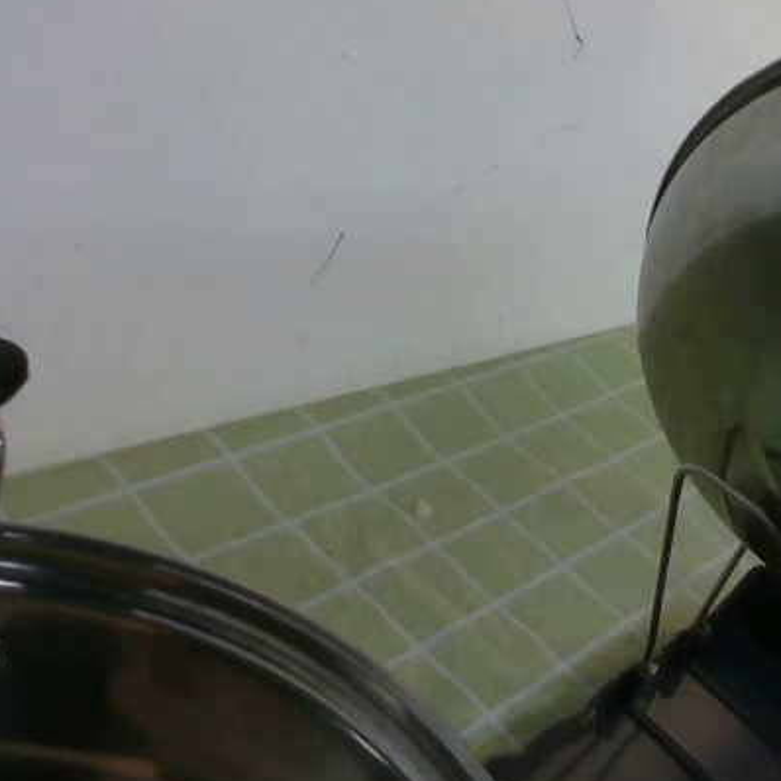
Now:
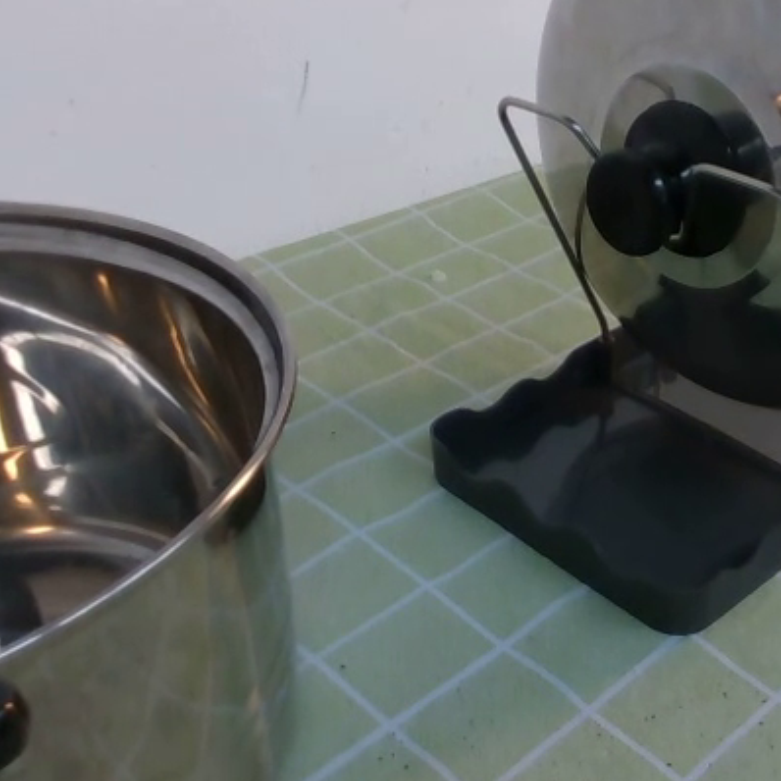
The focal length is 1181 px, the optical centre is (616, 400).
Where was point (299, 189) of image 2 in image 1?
[282, 370]
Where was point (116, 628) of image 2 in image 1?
out of view
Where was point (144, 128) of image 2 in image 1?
[150, 298]
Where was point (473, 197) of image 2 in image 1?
[447, 392]
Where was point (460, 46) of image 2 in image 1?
[493, 246]
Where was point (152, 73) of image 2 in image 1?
[184, 243]
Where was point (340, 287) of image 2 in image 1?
[312, 503]
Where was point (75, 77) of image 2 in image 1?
[98, 238]
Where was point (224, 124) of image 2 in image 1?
[236, 301]
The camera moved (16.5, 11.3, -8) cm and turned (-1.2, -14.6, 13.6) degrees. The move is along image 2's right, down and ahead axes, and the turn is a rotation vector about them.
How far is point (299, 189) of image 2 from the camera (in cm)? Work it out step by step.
In image 1: (282, 370)
Lens distortion: small
Without the rotation = (282, 370) rotated by (1.2, 14.6, -13.6) degrees = (588, 389)
Parallax in x = 588 - 299 = 289 px
Pixels from centre = 588 - 616 = -28 px
Depth = (focal length · move right - pixels from centre · move ahead) / parallax = (1181 · 16.5 - (-28) · (-8)) / 289 = (19486.5 - 224) / 289 = 19262.5 / 289 = 66.7 cm
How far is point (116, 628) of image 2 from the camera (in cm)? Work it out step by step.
In image 1: out of view, so can't triangulate
Estimated depth ≈ 25.2 cm
